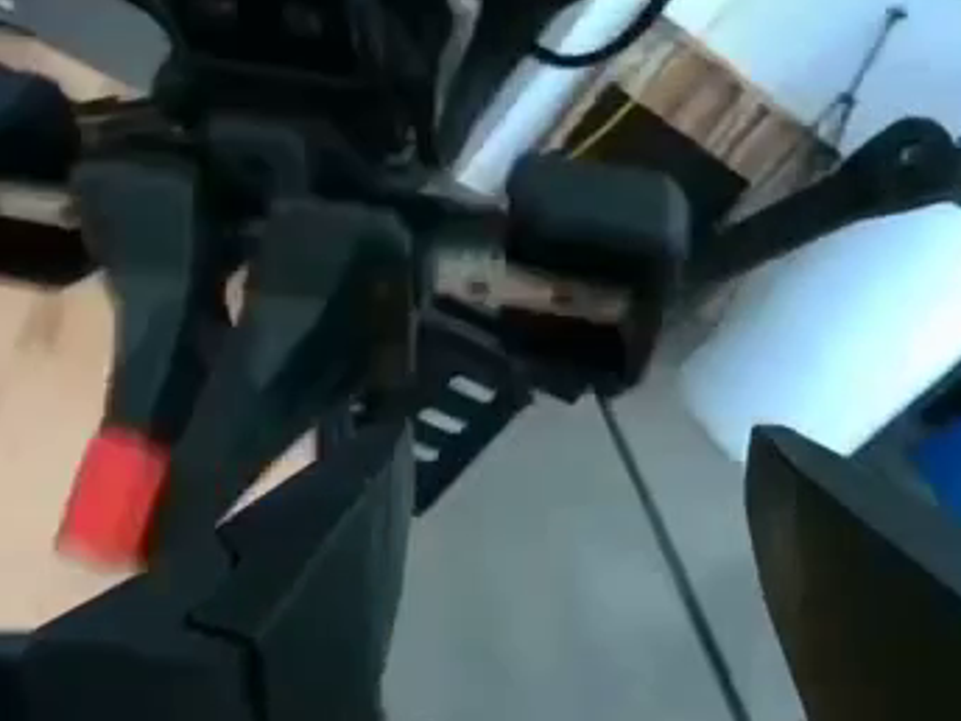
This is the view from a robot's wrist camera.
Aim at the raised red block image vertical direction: Down
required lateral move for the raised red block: Left
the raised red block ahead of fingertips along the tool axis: 1.8 inches
